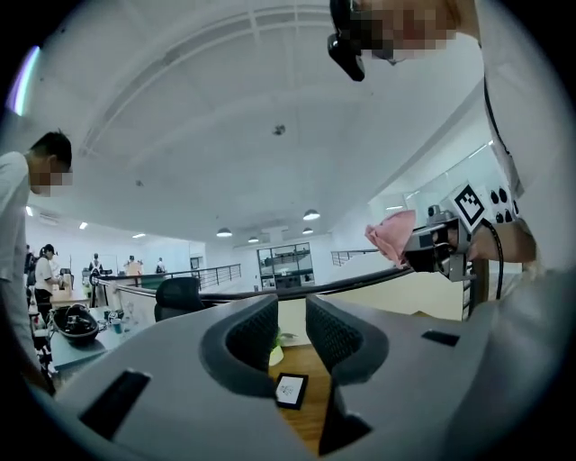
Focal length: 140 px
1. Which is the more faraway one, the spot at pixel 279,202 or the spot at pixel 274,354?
The spot at pixel 279,202.
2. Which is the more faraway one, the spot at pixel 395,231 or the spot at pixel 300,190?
The spot at pixel 300,190.
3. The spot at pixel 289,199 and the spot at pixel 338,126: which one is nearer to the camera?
The spot at pixel 338,126.
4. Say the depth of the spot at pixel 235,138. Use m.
2.30 m.
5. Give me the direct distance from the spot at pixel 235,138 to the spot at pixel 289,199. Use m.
2.66 m.
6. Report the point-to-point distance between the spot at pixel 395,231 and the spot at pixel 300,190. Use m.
4.22 m.
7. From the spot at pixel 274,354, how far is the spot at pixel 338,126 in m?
3.49 m.
